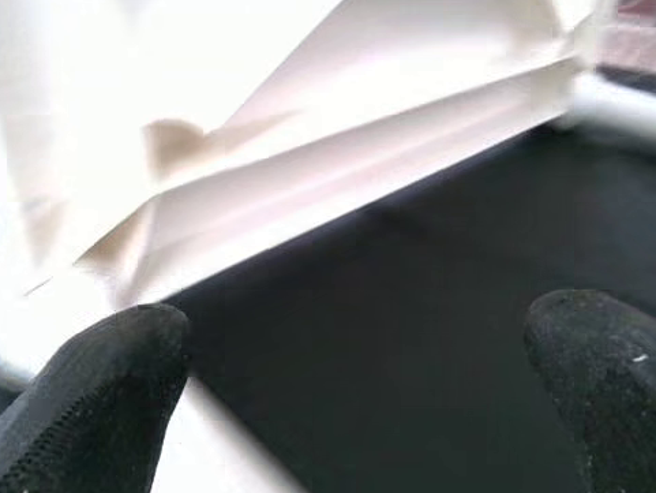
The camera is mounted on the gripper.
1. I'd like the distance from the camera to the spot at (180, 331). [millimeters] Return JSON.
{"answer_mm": 94}
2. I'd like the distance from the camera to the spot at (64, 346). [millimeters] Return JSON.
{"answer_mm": 78}
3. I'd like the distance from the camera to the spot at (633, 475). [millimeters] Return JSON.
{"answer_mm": 71}
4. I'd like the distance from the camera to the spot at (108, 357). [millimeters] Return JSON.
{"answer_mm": 75}
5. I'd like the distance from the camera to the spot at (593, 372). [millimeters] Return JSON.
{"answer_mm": 78}
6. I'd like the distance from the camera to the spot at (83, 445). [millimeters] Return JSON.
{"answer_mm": 65}
